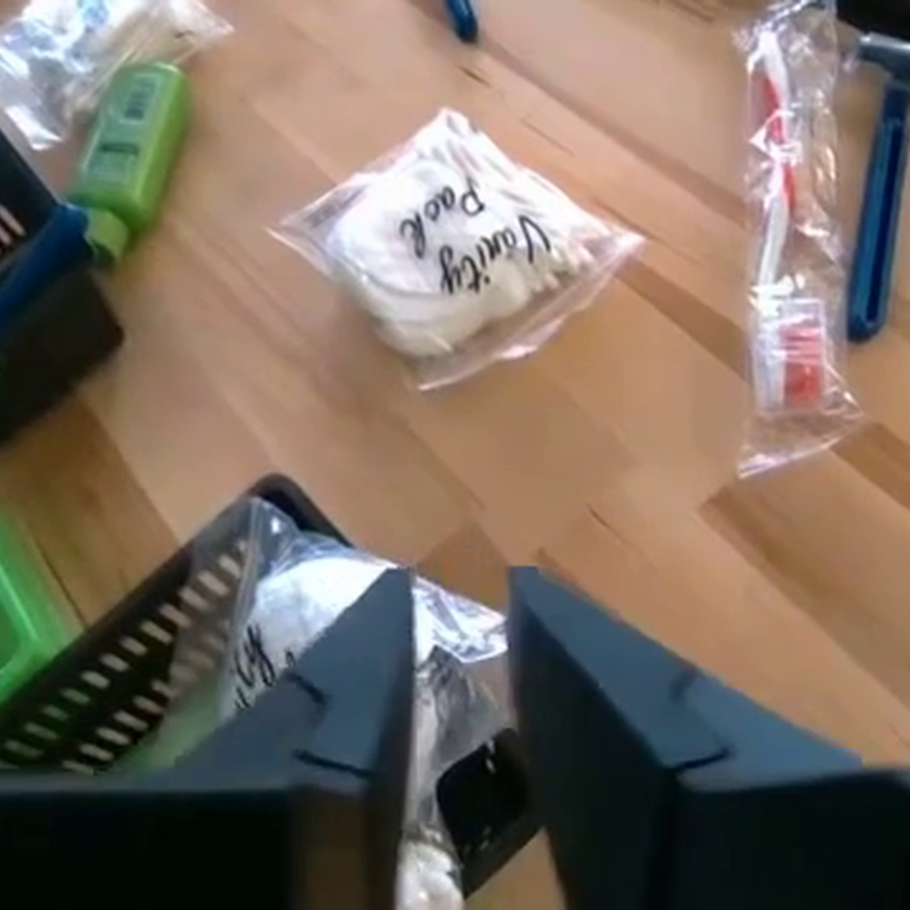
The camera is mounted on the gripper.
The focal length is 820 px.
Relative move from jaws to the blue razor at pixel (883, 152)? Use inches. Right: 6.0in, up: 2.2in and forward: 7.7in.
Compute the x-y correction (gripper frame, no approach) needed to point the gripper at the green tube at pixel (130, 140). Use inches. Left: 4.9in and up: 2.3in.
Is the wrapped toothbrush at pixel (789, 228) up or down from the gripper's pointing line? Up.
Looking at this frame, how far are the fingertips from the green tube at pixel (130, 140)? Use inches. About 12.1in.
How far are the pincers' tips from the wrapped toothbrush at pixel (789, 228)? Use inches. About 8.5in.
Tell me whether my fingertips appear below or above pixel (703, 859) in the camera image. Above.
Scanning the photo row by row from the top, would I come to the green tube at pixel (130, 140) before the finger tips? Yes.
